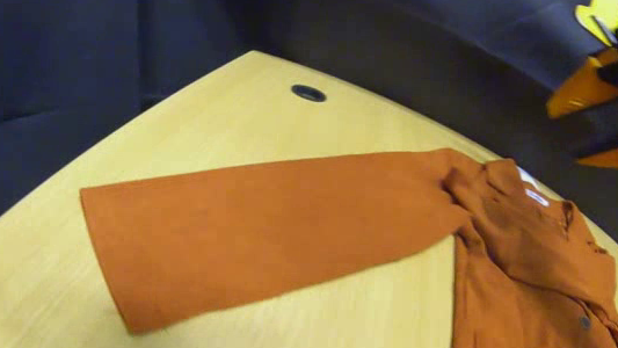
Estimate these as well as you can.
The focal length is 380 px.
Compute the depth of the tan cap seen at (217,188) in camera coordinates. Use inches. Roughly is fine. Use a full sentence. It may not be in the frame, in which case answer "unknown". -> unknown
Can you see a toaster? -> No.
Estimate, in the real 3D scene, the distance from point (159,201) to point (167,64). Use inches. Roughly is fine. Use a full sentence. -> The segment joining point (159,201) and point (167,64) has a length of 19 in.
